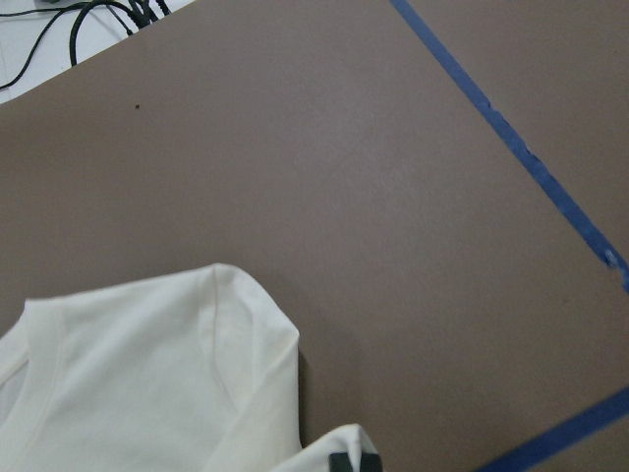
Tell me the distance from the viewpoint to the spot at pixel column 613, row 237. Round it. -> ~25 cm
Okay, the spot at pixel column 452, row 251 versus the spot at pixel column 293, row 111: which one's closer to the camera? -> the spot at pixel column 452, row 251
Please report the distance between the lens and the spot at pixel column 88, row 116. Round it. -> ~36 cm
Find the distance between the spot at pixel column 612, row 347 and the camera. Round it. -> ~23 cm
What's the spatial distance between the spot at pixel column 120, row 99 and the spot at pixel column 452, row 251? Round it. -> ~28 cm
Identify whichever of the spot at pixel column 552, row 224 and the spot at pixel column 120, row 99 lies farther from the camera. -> the spot at pixel column 120, row 99
